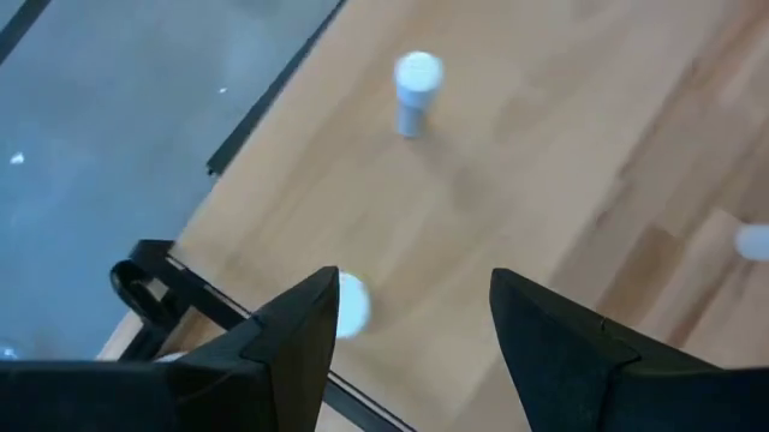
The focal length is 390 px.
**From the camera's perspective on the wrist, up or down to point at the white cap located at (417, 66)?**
up

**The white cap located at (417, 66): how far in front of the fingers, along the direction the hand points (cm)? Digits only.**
7.8

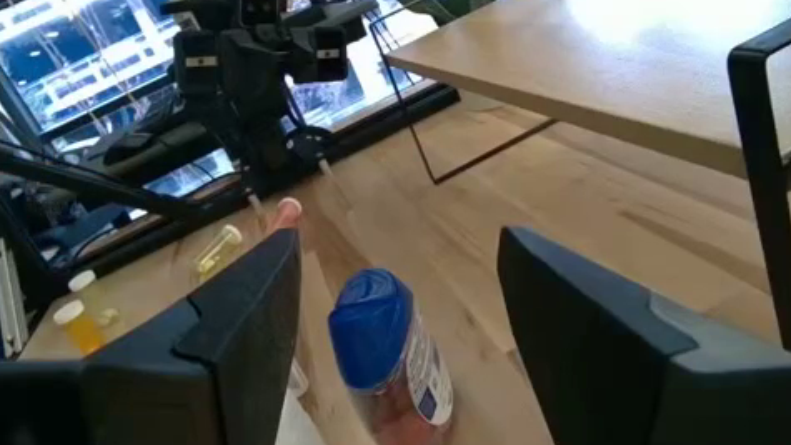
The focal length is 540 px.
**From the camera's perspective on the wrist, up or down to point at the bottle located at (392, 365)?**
down

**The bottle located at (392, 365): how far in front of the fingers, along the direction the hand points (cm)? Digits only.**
10.9

